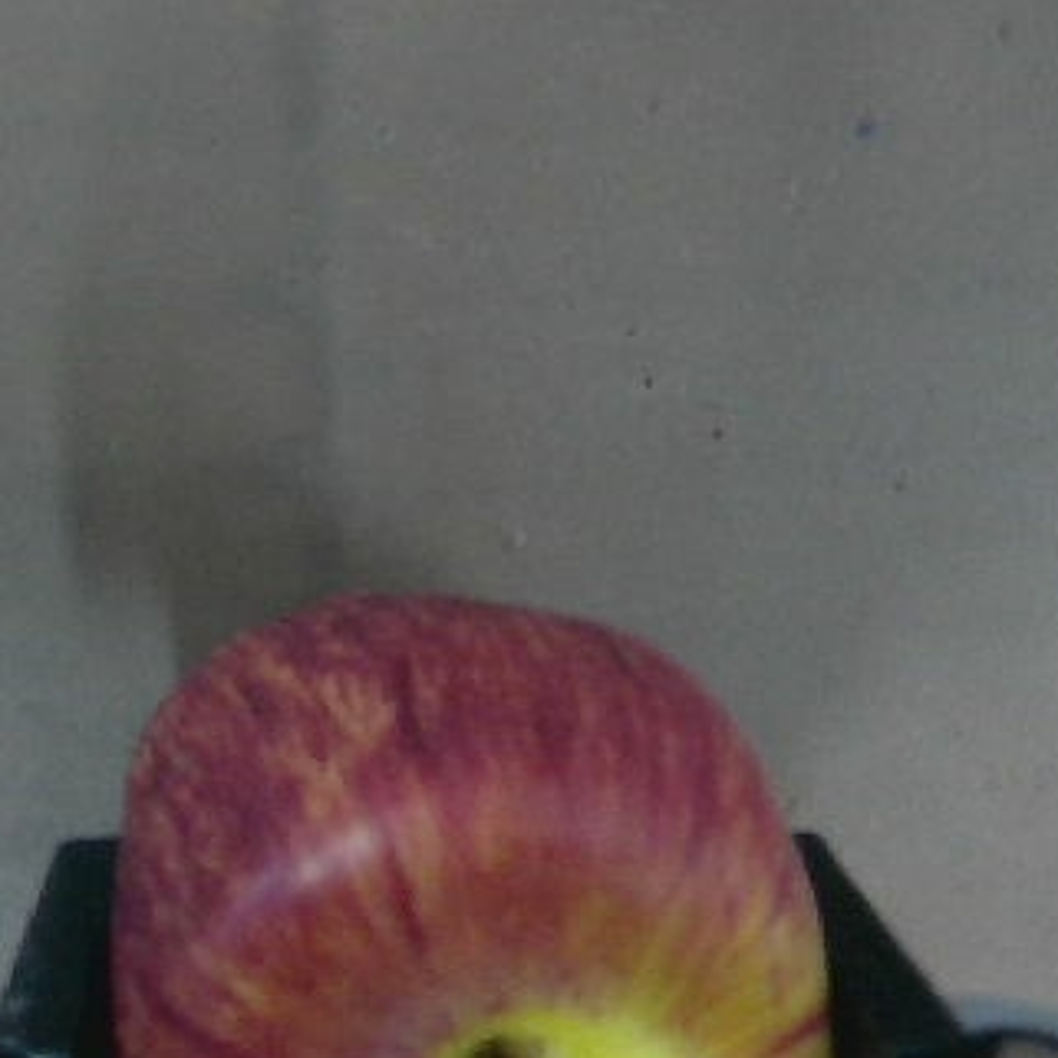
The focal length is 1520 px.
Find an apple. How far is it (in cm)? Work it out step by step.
Position in the image: (466, 891)
Edges: (120, 875), (802, 875)
Apparent size = 802 - 120 = 682 px
Physical size ≈ 5.5 cm
Distance = focal length · physical size / apparent size = 1520 · 5.5 / 682 = 12.3 cm
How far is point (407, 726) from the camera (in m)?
0.119
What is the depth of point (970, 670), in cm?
17.3
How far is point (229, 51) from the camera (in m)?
0.161
